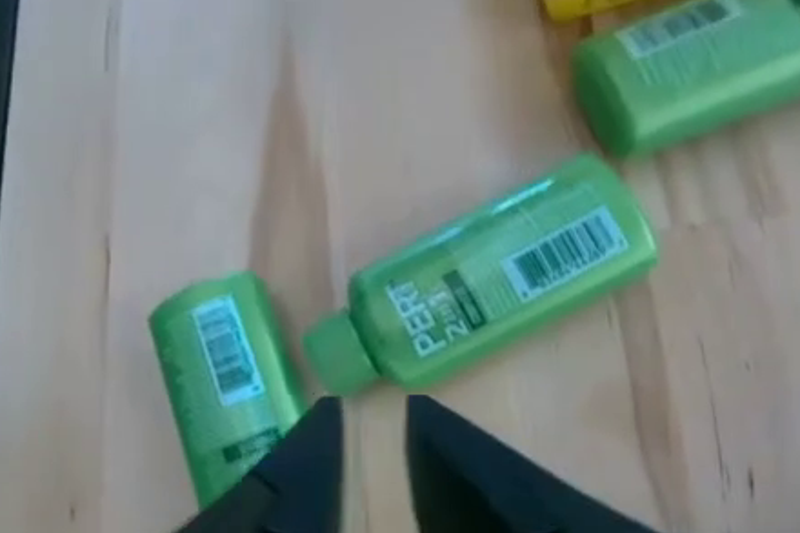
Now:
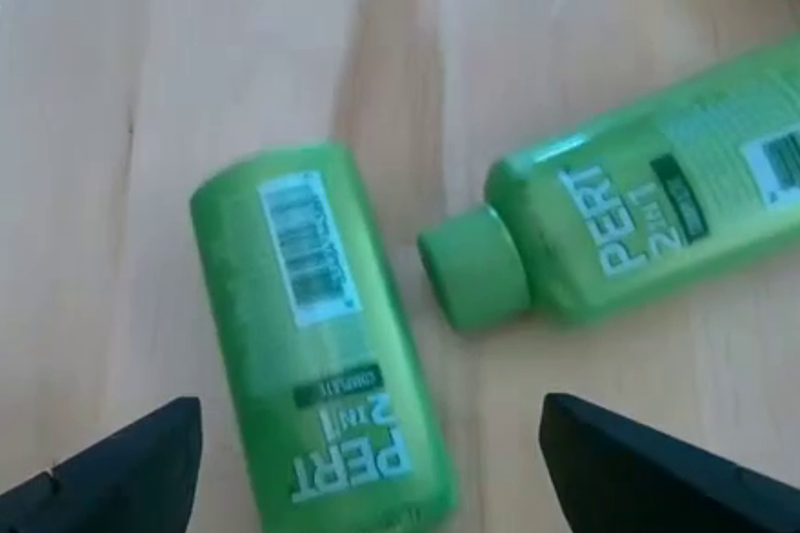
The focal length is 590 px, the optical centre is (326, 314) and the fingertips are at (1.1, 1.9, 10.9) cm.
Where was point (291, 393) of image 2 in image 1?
[221, 452]
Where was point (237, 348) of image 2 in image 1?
[185, 422]
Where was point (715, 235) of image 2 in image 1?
[490, 323]
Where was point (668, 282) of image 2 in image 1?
[462, 357]
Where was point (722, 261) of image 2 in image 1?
[500, 338]
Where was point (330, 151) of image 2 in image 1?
[241, 278]
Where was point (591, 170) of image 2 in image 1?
[406, 284]
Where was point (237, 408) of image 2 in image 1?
[189, 463]
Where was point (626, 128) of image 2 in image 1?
[430, 251]
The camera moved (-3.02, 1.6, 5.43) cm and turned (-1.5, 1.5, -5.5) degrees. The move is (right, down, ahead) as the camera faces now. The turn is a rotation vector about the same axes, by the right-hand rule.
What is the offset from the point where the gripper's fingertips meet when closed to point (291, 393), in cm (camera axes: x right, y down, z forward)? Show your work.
Same point in image 1: (221, 452)
Lens distortion: small
Corrected for the turn = (221, 452) rotated by (1.5, -1.5, 5.5) degrees = (194, 425)
Shift in x = 194 - 291 = -97 px
Pixels from centre = 194 - 326 = -132 px
Depth = (focal length · move right - pixels from centre · move ahead) / shift = (590 · (-3.02) - (-132) · 5.43) / (-97) = (-1781.8 - (-716.76)) / (-97) = -1065.04 / (-97) = 11.0 cm
Right of the camera = (x - centre x) · depth / focal length = (291 - 326) · 11.0 / 590 = -0.7 cm
Down from the camera = (y - centre y) · depth / focal length = (393 - 314) · 11.0 / 590 = 1.5 cm
Offset = (right, down, depth) - fingertips = (-0.7, 1.5, 11.0) - (1.1, 1.9, 10.9) = (-1.8, -0.4, 0.1) cm
Is that point where the fingertips would close? yes
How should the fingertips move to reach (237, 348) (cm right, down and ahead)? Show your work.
Same point in image 1: (185, 422)
Lens distortion: small
Corrected for the turn = (185, 422) rotated by (1.5, -1.5, 5.5) degrees = (160, 392)
Shift in x = 160 - 237 = -77 px
Pixels from centre = 160 - 326 = -166 px
Depth = (focal length · move right - pixels from centre · move ahead) / shift = (590 · (-3.02) - (-166) · 5.43) / (-77) = (-1781.8 - (-901.38)) / (-77) = -880.42 / (-77) = 11.4 cm
Right of the camera = (x - centre x) · depth / focal length = (237 - 326) · 11.4 / 590 = -1.7 cm
Down from the camera = (y - centre y) · depth / focal length = (348 - 314) · 11.4 / 590 = 0.7 cm
Offset = (right, down, depth) - fingertips = (-1.7, 0.7, 11.4) - (1.1, 1.9, 10.9) = (-2.8, -1.2, 0.5) cm
Is that point where the fingertips would close? maybe
